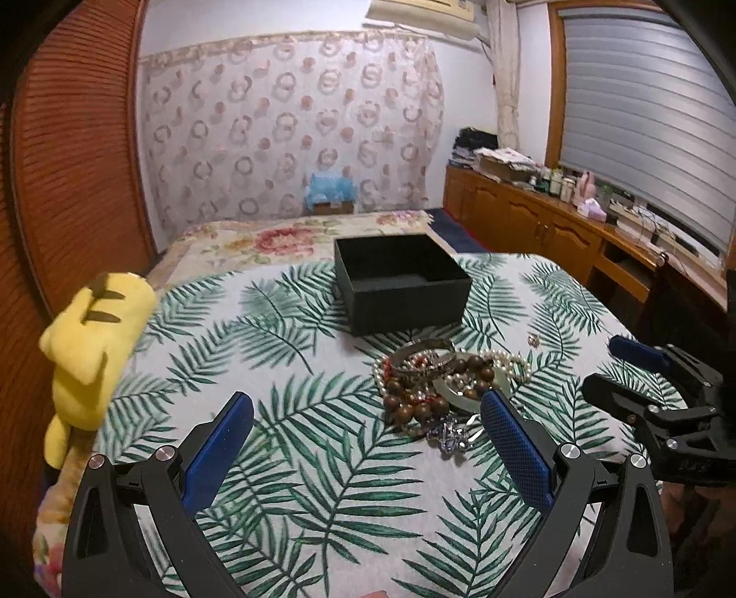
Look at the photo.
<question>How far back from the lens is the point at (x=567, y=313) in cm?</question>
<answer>It's roughly 34cm from the lens.</answer>
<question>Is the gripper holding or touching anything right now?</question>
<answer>No, its jaws are open and it isn't holding anything.</answer>
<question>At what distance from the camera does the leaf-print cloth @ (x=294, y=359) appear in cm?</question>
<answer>26cm.</answer>
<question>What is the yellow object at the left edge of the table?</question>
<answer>It is a yellow plush toy with dark stripes.</answer>
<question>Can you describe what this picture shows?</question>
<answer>A gripper's open jaws face a table with a leaf-print cloth, a pile of beaded jewelry and an open black box, in a room with a bed, curtains and wooden cabinets.</answer>
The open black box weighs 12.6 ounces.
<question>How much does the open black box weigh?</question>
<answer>The open black box weighs 12.6 ounces.</answer>
